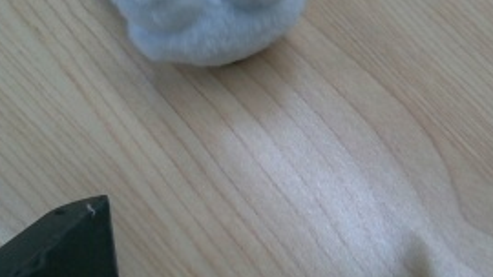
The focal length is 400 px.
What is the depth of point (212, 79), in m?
0.135
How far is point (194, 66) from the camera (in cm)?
13.6
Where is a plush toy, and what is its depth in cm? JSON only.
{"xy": [205, 15], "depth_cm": 10.1}
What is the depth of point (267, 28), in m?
0.111
